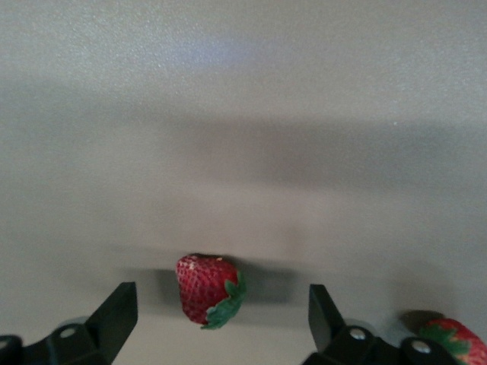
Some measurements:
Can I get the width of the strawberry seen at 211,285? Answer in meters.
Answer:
About 0.032 m
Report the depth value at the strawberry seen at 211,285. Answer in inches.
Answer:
About 5.4 in
